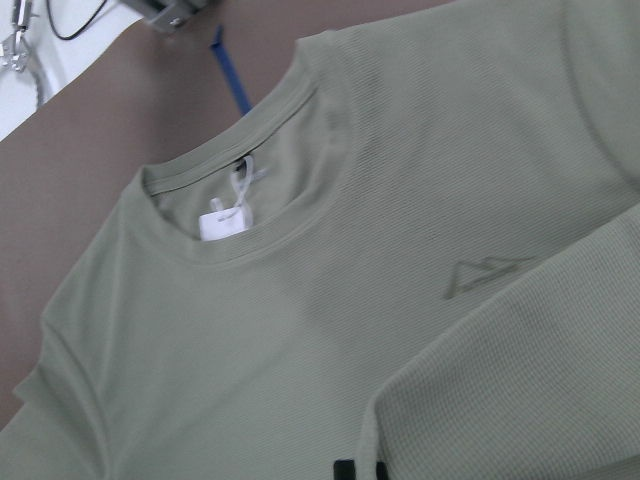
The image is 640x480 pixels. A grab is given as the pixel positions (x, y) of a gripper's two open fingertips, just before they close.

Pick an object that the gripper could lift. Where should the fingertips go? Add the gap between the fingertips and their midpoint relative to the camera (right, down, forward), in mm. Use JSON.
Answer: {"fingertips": [[32, 415], [40, 363]], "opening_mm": 49, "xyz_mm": [-257, 136, 416]}

